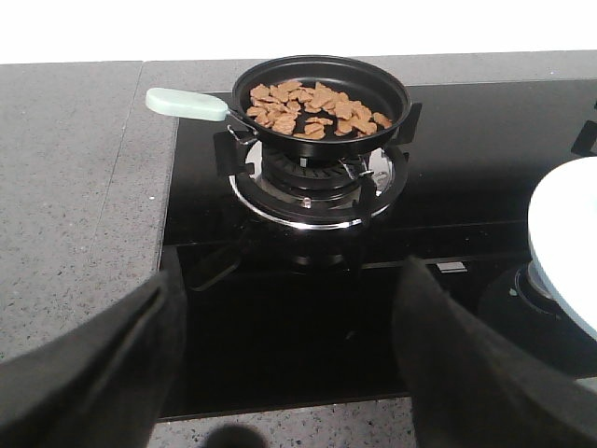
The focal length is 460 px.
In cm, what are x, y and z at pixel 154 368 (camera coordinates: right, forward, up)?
(-3.0, 9.6, -3.4)

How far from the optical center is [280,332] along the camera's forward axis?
0.337m

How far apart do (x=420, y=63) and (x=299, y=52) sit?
17.7 cm

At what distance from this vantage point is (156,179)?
0.466 metres

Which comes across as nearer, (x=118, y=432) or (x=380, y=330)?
(x=118, y=432)

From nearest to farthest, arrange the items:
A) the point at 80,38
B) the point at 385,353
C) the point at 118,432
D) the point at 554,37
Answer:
the point at 118,432 < the point at 385,353 < the point at 80,38 < the point at 554,37

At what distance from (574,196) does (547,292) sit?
0.250ft

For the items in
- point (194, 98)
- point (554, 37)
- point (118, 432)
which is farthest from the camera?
point (554, 37)

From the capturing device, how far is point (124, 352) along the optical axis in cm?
8.2

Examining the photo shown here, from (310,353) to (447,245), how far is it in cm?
16.0

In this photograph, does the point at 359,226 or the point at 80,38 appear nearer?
the point at 359,226

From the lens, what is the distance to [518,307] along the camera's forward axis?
0.358 metres

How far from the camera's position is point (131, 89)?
1.955 ft

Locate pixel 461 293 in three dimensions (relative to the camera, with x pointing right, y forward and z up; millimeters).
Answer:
(129, 366, -72)

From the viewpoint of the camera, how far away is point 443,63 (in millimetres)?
674

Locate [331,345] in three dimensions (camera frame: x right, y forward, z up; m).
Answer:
(0.023, 0.330, -0.103)

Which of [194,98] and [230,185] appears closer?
[194,98]

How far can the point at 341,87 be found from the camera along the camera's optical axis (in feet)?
1.552

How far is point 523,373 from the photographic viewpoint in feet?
0.243

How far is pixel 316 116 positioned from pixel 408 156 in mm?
126

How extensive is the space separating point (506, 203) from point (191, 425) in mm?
339

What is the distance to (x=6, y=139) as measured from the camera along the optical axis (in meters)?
0.510

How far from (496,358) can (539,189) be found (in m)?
0.296
